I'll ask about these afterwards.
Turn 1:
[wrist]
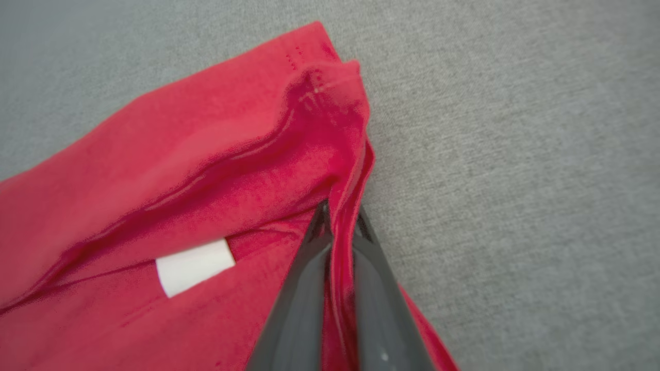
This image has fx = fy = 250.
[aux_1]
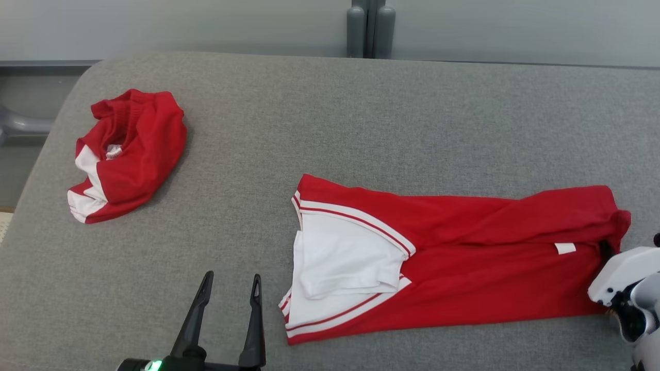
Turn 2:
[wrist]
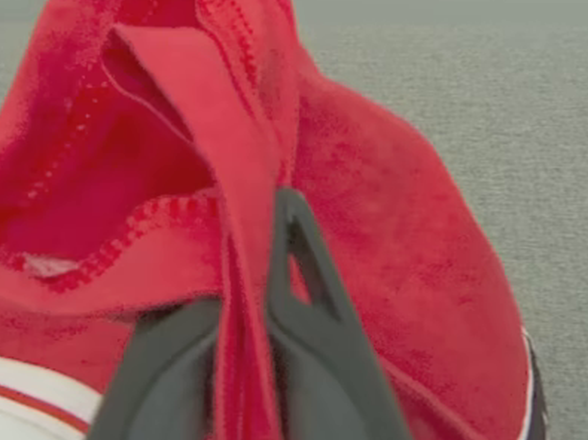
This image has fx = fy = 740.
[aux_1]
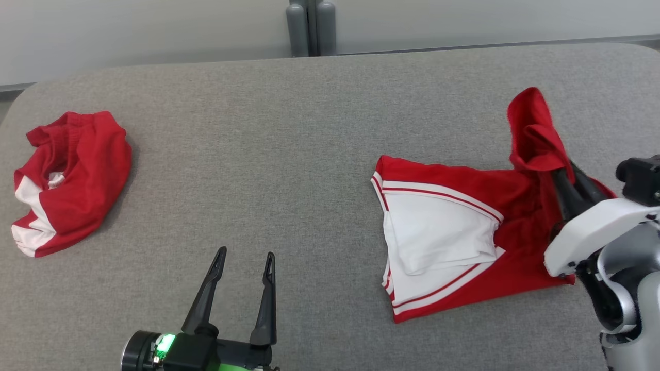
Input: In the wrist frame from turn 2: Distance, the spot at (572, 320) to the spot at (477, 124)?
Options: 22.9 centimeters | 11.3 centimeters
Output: 11.3 centimeters
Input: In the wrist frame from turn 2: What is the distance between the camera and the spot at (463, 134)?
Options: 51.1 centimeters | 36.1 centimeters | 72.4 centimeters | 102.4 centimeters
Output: 36.1 centimeters
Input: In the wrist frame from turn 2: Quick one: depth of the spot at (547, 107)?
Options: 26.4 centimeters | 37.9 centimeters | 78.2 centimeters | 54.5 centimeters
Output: 37.9 centimeters
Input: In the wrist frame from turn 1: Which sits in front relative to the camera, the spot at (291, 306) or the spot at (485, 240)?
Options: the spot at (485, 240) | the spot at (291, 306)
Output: the spot at (291, 306)
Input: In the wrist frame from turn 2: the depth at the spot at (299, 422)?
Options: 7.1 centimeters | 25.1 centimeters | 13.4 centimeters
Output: 7.1 centimeters
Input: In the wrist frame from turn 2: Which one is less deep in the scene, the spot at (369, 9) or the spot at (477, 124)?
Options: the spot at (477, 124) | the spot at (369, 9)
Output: the spot at (477, 124)
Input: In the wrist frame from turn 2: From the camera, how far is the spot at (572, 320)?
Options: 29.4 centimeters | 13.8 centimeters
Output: 29.4 centimeters
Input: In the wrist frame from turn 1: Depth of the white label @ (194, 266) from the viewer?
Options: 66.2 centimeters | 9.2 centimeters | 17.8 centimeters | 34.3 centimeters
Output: 9.2 centimeters
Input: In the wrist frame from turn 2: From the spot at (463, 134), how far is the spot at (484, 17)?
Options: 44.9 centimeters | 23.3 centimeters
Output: 44.9 centimeters
